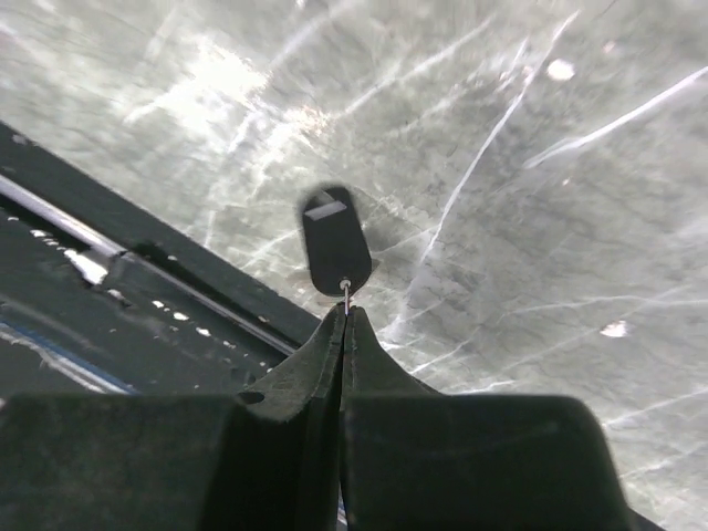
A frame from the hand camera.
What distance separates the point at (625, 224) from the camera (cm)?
roughly 16.1 cm
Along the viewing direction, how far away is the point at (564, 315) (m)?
roughly 0.181 m
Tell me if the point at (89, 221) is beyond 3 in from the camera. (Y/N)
Y
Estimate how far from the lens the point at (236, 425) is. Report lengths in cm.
roughly 3.6 cm
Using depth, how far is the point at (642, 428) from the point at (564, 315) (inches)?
roughly 2.9 in
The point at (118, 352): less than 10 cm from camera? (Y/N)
N
